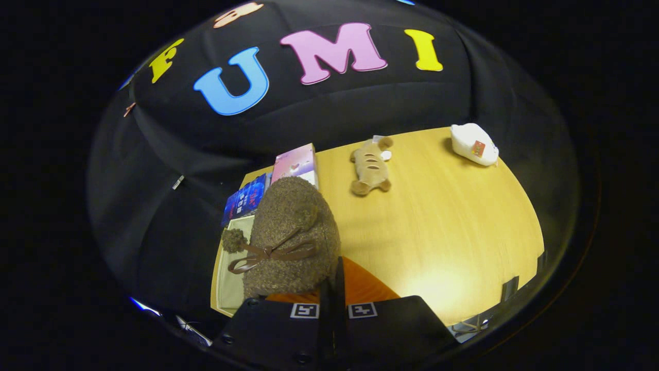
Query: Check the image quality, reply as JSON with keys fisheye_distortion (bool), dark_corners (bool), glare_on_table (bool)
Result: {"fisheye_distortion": true, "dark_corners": true, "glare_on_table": true}
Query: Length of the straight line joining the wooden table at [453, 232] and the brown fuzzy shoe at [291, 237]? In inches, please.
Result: 15.3
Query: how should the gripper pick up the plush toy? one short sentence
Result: Close gently around the middle of its body, since it's soft and will squash.
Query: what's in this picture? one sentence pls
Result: A fisheye view from a gripper of a light wooden table holding a fuzzy brown item with a ribbon bow, a tan plush toy, a white item and some boxes, with colorful letters on a black backdrop behind it.
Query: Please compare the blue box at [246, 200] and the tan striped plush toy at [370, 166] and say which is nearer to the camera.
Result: tan striped plush toy
